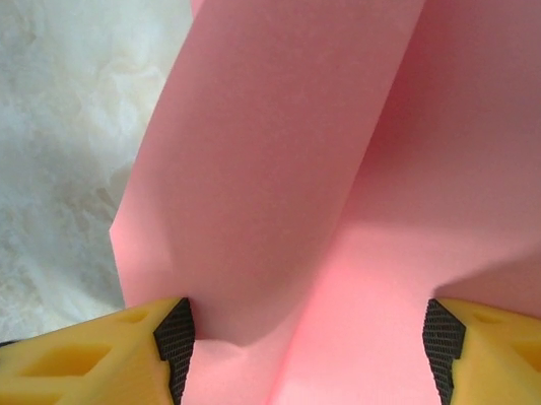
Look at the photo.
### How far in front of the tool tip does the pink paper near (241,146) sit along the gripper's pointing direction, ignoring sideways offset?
That'd be 0.6 centimeters.

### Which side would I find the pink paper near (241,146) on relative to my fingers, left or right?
Going by the photo, left.

